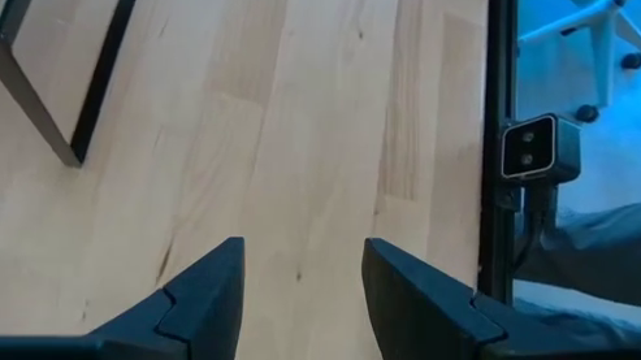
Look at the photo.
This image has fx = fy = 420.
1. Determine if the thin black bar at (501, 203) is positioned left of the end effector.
Nope
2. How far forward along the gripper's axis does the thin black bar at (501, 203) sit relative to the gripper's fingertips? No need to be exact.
The axial distance from the jaws to the thin black bar at (501, 203) is 21 cm.
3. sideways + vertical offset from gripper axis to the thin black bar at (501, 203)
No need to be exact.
The sideways and vertical offset from the gripper's axis to the thin black bar at (501, 203) is 18 cm to the right and 7 cm down.
